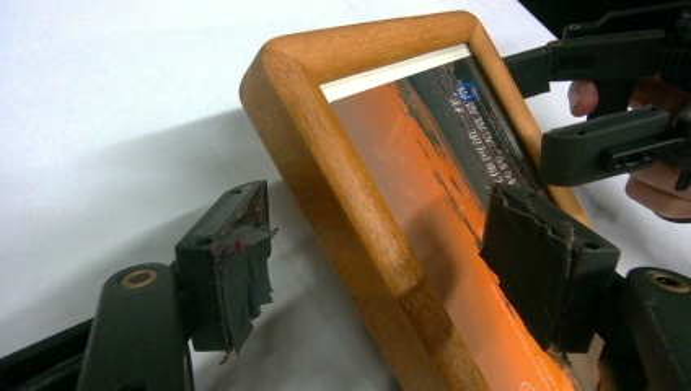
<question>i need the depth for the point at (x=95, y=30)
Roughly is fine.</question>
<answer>0.14 metres</answer>
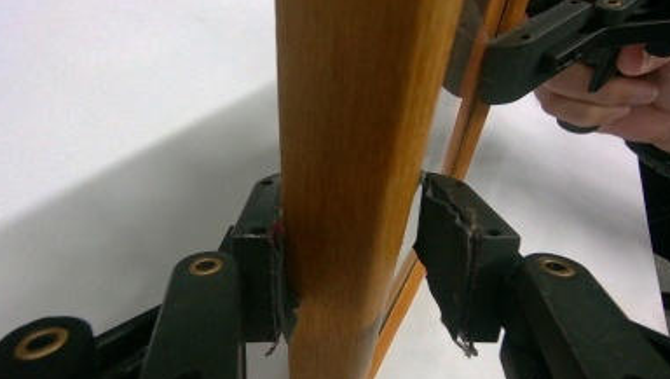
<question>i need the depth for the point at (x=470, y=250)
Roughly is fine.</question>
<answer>0.07 metres</answer>
